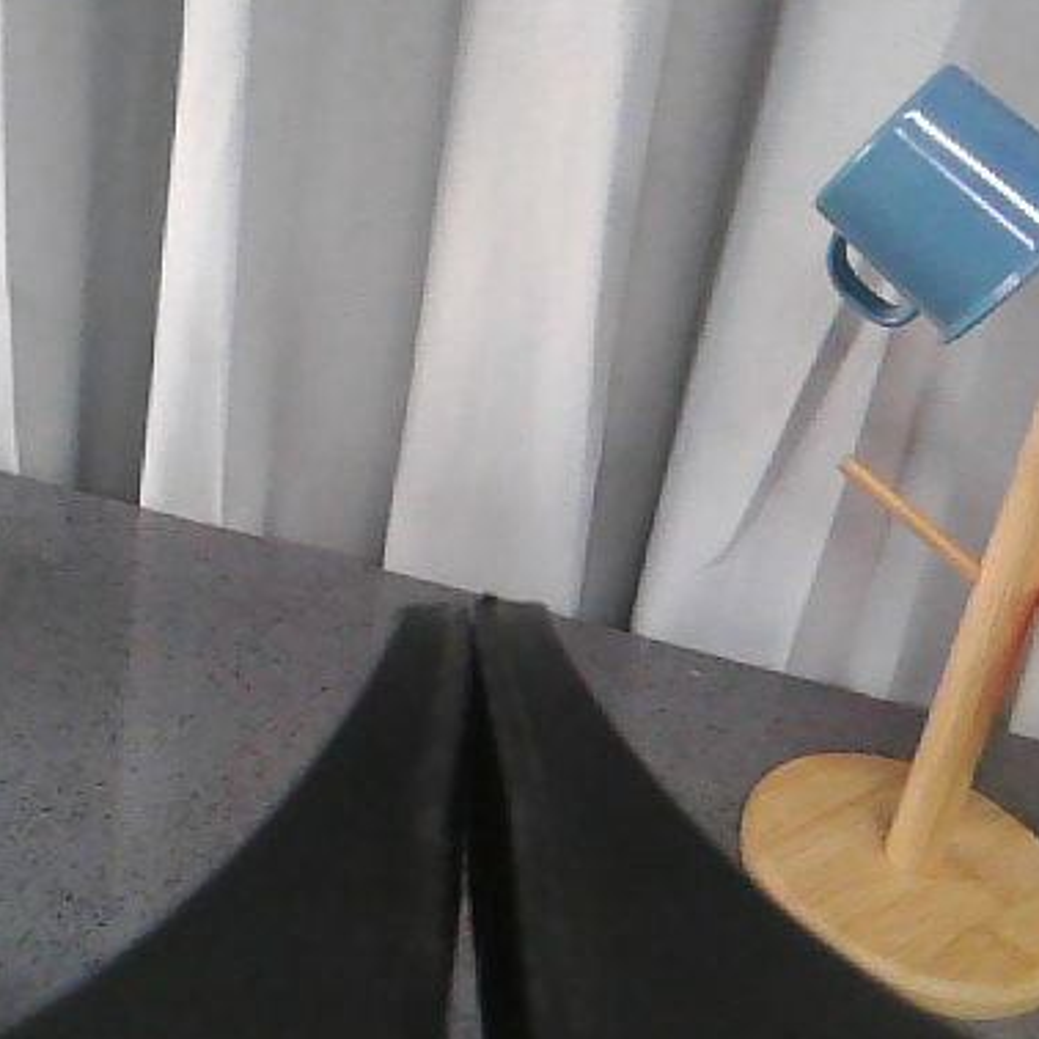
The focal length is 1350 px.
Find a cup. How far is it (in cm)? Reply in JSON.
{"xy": [960, 199], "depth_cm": 42.8}
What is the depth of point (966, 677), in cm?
49.8
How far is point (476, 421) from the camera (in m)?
0.667
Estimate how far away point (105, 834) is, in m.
0.499
